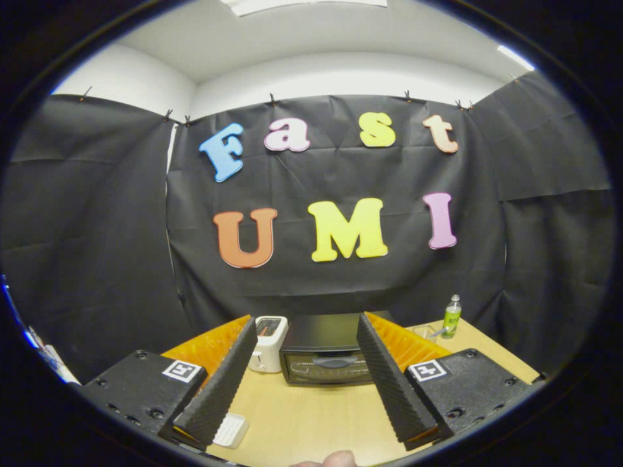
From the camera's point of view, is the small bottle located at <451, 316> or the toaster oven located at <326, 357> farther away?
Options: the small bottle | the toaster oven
the small bottle
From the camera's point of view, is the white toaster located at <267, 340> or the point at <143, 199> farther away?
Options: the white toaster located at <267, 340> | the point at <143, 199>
the point at <143, 199>
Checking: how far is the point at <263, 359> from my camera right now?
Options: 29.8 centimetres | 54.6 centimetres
54.6 centimetres
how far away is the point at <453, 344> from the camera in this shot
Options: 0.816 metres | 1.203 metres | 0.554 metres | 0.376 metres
0.554 metres
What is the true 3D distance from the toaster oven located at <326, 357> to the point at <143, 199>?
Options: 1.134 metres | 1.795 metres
1.134 metres
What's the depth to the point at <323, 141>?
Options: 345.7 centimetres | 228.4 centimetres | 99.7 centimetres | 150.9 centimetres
99.7 centimetres
